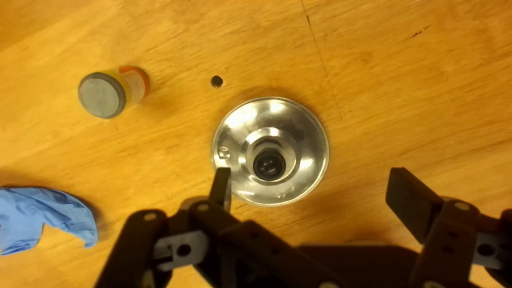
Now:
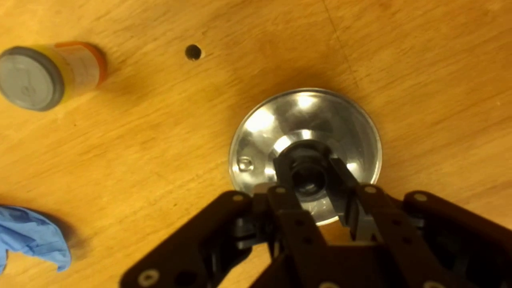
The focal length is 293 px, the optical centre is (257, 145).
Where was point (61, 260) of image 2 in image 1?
[89, 238]
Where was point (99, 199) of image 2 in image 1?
[126, 190]
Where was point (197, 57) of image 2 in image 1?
[219, 85]
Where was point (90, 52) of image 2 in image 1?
[140, 75]
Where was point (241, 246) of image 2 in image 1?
on the gripper
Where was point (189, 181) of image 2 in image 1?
[201, 182]
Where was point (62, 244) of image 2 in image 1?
[92, 224]
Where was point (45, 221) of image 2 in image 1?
[80, 204]
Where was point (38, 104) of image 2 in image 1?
[106, 114]
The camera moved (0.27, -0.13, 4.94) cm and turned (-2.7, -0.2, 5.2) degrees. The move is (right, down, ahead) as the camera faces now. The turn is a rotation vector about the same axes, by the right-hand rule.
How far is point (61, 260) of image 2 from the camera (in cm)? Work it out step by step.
In image 1: (89, 238)
Lens distortion: small
Corrected for the turn = (89, 238) rotated by (2.7, 0.2, -5.2) degrees = (101, 237)
Shift in x = 101 - 61 = 40 px
Pixels from centre = 101 - 257 = -156 px
Depth = (focal length * move right - pixels from centre * move ahead) / shift = (293 * 0.27 - (-156) * 4.94) / 40 = (79.11 - (-770.64)) / 40 = 849.75 / 40 = 21.2 cm
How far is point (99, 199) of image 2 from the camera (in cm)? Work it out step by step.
In image 1: (126, 190)
Lens distortion: small
Corrected for the turn = (126, 190) rotated by (2.7, 0.2, -5.2) degrees = (132, 187)
Shift in x = 132 - 99 = 33 px
Pixels from centre = 132 - 257 = -125 px
Depth = (focal length * move right - pixels from centre * move ahead) / shift = (293 * 0.27 - (-125) * 4.94) / 33 = (79.11 - (-617.5)) / 33 = 696.61 / 33 = 21.1 cm
